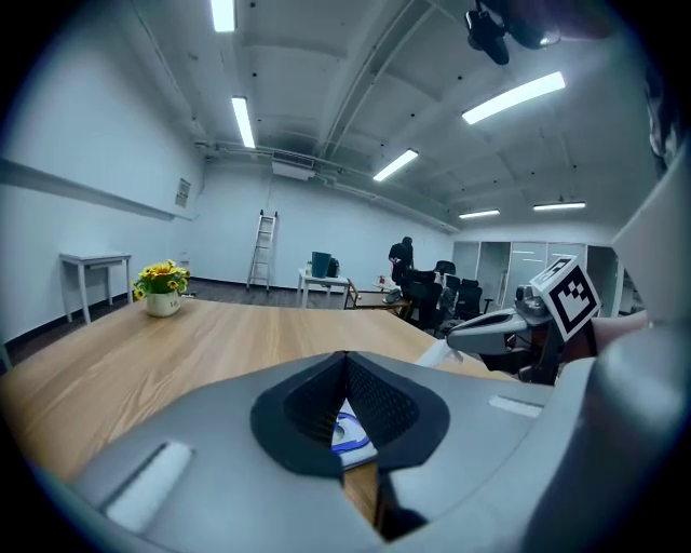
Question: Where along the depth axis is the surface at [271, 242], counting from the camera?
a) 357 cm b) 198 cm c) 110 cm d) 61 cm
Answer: a

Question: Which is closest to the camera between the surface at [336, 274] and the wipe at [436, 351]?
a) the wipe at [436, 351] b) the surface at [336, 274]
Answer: a

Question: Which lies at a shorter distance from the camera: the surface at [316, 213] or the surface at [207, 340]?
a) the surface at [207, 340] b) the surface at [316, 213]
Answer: a

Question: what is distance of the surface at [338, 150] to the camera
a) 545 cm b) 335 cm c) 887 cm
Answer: b

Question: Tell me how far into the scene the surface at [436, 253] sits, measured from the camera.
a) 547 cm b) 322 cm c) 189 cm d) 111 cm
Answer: a

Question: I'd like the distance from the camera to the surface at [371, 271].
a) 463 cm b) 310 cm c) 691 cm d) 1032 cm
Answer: a

